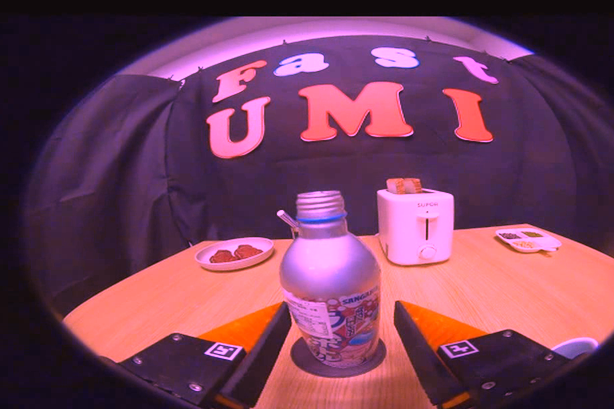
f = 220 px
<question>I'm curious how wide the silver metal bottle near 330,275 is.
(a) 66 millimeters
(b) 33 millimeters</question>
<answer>a</answer>
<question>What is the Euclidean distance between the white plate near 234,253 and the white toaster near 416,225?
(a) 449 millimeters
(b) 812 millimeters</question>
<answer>a</answer>
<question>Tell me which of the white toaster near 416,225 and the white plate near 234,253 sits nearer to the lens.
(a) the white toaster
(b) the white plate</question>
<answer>a</answer>
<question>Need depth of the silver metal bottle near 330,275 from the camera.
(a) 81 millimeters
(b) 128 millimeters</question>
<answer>b</answer>
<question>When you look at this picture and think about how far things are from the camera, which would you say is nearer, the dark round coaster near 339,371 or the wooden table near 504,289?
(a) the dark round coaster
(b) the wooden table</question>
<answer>a</answer>
